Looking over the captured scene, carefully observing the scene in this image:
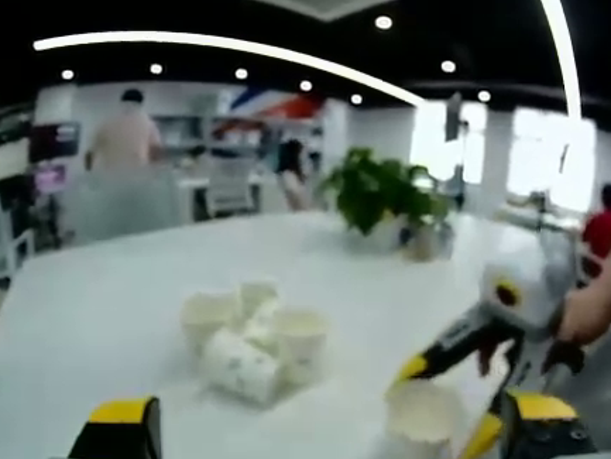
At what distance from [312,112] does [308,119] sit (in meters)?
0.200

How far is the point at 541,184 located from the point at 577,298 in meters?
5.413

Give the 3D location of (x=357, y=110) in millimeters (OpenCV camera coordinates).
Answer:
(1174, -2803, 6600)

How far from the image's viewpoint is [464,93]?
4745mm

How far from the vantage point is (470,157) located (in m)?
4.984

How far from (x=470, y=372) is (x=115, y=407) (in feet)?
1.418

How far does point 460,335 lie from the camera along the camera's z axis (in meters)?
0.248

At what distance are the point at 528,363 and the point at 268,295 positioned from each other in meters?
0.361

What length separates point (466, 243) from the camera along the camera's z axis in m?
1.080

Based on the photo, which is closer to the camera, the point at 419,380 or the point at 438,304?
the point at 419,380

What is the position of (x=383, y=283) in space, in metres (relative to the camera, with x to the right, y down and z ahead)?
(0.177, 0.120, 0.661)

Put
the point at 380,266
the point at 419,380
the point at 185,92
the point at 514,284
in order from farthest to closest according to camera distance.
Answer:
1. the point at 185,92
2. the point at 380,266
3. the point at 419,380
4. the point at 514,284

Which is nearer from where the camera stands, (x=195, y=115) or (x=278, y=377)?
(x=278, y=377)

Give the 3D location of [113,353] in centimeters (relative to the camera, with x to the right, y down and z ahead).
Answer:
(-29.3, 17.3, 35.5)

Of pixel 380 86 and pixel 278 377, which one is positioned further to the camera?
pixel 380 86

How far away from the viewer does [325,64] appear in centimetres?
410.8

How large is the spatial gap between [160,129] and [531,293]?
5420 millimetres

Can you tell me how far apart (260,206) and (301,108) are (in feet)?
11.942

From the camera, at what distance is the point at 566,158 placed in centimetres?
199.2

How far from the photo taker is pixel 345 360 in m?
0.387

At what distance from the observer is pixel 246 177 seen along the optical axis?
316.5cm

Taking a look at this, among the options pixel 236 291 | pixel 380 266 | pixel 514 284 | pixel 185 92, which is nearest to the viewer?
pixel 514 284

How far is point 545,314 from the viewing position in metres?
0.180
